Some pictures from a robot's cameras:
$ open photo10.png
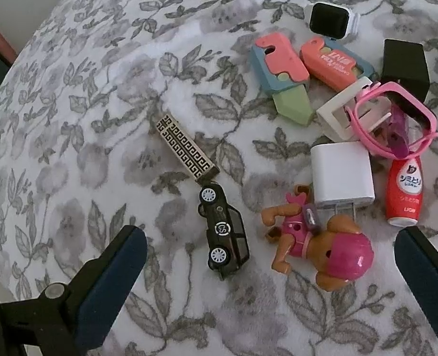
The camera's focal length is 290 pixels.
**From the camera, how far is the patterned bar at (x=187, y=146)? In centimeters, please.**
~25.2 cm

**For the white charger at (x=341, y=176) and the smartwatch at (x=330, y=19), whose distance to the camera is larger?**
The smartwatch

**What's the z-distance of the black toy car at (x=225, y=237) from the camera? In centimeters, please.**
~19.6 cm

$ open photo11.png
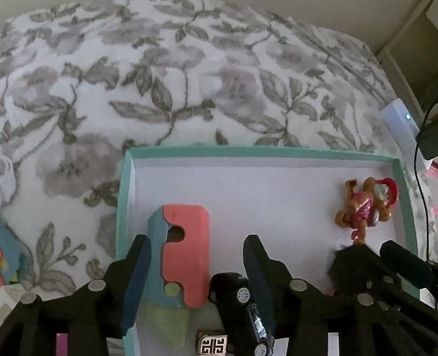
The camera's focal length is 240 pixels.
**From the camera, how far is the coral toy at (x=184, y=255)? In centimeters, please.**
~14.7 cm

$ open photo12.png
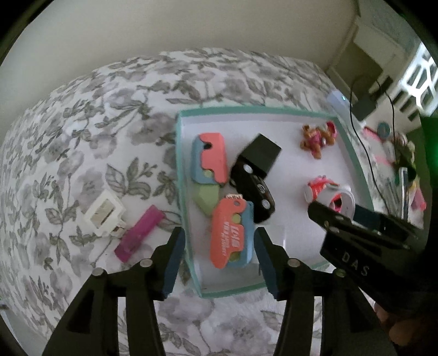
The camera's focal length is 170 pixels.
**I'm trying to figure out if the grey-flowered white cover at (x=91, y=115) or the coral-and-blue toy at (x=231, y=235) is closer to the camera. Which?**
The coral-and-blue toy

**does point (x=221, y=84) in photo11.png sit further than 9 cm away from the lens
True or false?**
True

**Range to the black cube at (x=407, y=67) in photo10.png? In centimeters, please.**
~19.0 cm

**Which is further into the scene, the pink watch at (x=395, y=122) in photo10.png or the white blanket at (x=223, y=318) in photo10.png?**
The white blanket

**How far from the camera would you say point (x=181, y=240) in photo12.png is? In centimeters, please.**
~10.4 cm

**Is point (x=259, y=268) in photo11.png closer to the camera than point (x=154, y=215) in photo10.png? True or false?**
True

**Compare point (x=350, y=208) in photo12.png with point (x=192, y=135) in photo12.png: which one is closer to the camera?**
Point (x=350, y=208) in photo12.png

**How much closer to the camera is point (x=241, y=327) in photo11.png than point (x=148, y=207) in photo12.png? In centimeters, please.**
6.6 cm

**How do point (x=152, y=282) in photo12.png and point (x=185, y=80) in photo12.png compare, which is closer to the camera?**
Point (x=152, y=282) in photo12.png

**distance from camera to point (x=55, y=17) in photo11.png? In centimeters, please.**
~22.6 cm

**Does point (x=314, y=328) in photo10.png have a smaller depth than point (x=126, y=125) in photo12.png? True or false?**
True

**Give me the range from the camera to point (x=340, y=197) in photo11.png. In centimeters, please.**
~21.6 cm

